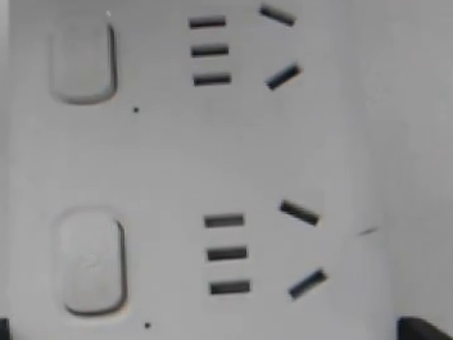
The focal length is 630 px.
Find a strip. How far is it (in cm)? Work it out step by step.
Location: (202, 330)
Opposite edges: (10, 195), (374, 195)
Apparent span = 374 - 10 = 364 px
Physical span ≈ 6.8 cm
Depth = focal length · physical span / apparent span = 630 · 6.8 / 364 = 11.8 cm
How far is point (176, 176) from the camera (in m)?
0.118
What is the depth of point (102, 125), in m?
0.122
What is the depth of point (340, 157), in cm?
11.9
